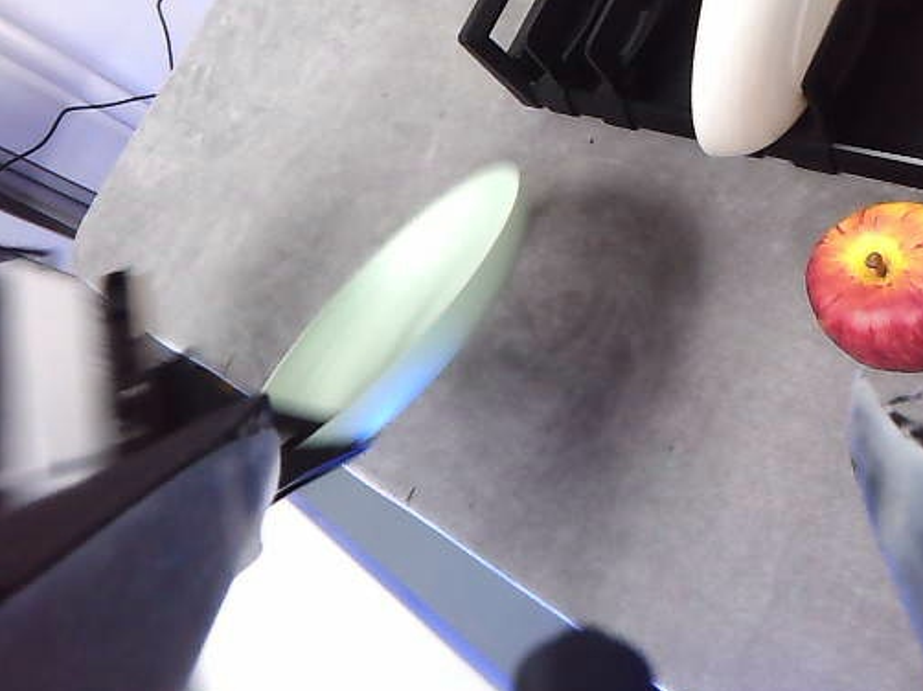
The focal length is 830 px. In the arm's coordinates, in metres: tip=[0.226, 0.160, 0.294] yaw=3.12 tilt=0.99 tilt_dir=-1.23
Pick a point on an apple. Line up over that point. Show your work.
Apple: pixel (898, 283)
Going straight down, the gripper lands at: (883, 625)
Error right in the image ~ 0.038 m
Error up in the image ~ 0.119 m
Image right, in the arm's axes = (cos(yaw), sin(yaw)) = (cos(3.12), sin(3.12)) = (-1.000, 0.022)
Image up, in the arm's axes = (-sin(yaw), cos(yaw)) = (-0.022, -1.000)
Move = error right * image right + error up * image up = 0.038 * (-1.000, 0.022) + 0.119 * (-0.022, -1.000) = (-0.041, -0.118) m
Goal = tip + move = (0.226, 0.160) + (-0.041, -0.118) = (0.185, 0.042) m
Distance to move = sqrt((-0.041)**2 + (-0.118)**2) = 0.125 m
Lined up already (within 0.02 m)? 0.125 >= 0.02, so no
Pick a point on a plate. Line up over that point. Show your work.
Plate: pixel (401, 304)
Going straight down, the gripper lands at: (883, 625)
Error right in the image ~ -0.216 m
Error up in the image ~ 0.164 m
Image right, in the arm's axes = (cos(yaw), sin(yaw)) = (cos(3.12), sin(3.12)) = (-1.000, 0.022)
Image up, in the arm's axes = (-sin(yaw), cos(yaw)) = (-0.022, -1.000)
Move = error right * image right + error up * image up = -0.216 * (-1.000, 0.022) + 0.164 * (-0.022, -1.000) = (0.212, -0.169) m
Goal = tip + move = (0.226, 0.160) + (0.212, -0.169) = (0.438, -0.009) m
Distance to move = sqrt(0.212**2 + (-0.169)**2) = 0.271 m
Lined up already (within 0.02 m)? 0.271 >= 0.02, so no
